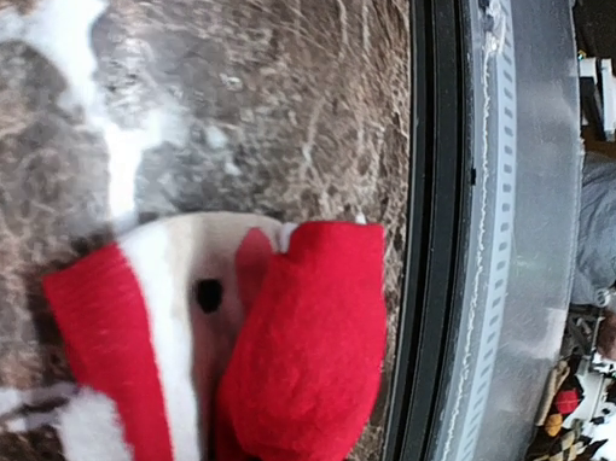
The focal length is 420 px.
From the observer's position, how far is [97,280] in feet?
0.199

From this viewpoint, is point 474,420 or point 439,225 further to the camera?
point 474,420

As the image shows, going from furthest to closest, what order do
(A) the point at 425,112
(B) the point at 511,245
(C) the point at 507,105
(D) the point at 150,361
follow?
(B) the point at 511,245, (C) the point at 507,105, (A) the point at 425,112, (D) the point at 150,361

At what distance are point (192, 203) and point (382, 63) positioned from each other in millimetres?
80

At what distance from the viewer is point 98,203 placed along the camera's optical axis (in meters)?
0.066

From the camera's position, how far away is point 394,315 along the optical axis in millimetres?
143

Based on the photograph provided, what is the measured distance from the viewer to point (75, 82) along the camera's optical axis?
0.060 metres

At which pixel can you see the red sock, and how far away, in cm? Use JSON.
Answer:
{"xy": [302, 350], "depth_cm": 6.9}

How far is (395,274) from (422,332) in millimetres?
38

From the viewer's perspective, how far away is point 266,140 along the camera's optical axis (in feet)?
0.304

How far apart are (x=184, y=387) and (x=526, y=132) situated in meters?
0.259

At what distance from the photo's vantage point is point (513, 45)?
223mm

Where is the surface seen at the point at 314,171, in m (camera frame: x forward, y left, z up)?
(0.105, -0.002, 0.015)

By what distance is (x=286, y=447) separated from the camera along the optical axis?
2.62 inches

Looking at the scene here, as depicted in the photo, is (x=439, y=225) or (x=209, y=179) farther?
(x=439, y=225)

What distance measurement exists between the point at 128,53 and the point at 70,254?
37mm

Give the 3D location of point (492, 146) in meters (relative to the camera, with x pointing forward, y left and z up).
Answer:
(0.191, -0.092, 0.042)

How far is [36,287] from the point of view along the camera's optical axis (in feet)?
0.192
